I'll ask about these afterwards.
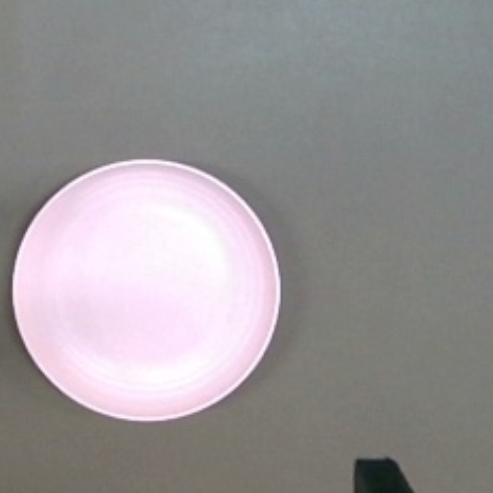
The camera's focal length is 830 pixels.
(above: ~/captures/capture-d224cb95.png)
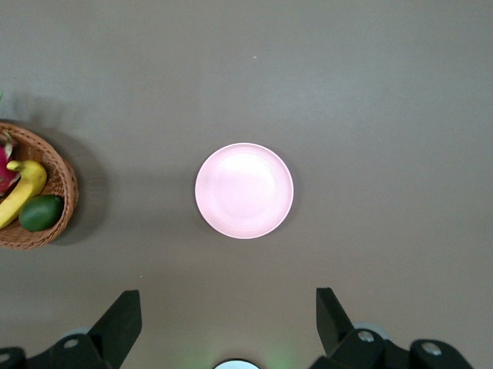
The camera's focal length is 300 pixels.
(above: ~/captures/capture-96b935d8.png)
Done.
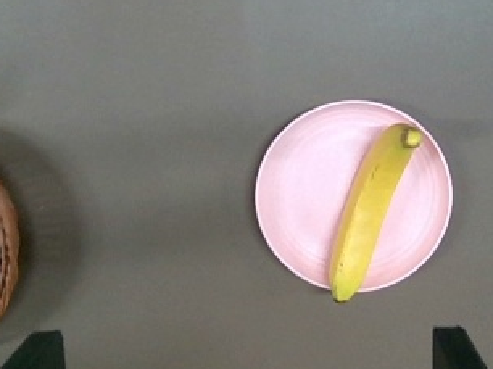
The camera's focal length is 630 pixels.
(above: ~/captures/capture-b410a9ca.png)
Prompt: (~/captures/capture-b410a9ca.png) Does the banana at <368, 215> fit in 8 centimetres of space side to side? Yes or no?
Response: yes

